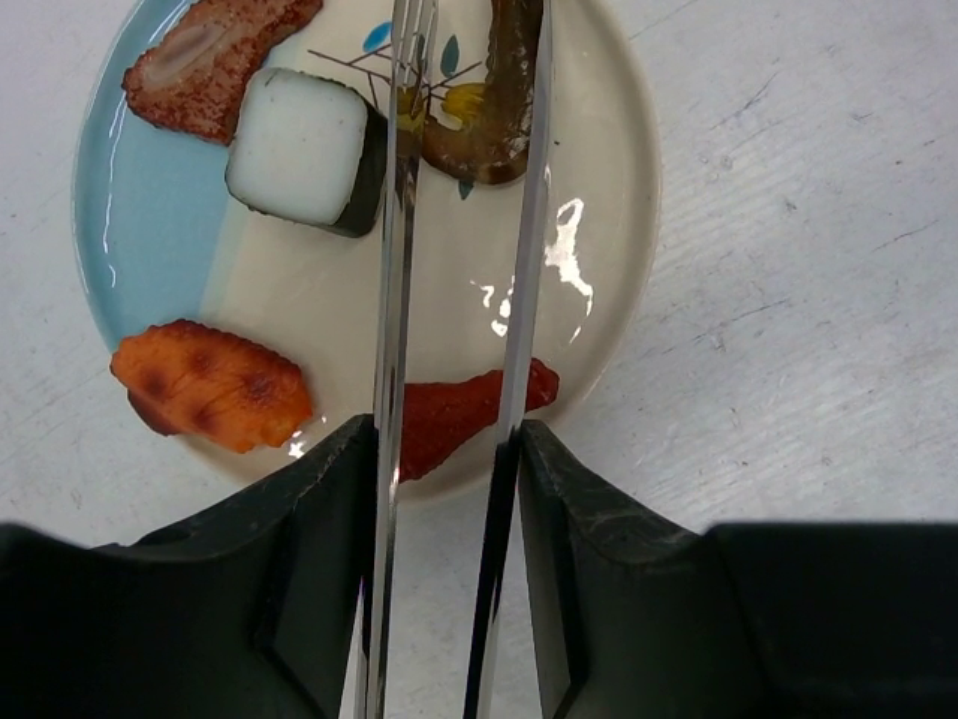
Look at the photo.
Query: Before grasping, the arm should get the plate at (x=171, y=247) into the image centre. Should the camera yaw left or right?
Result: left
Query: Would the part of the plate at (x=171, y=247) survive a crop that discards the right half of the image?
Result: yes
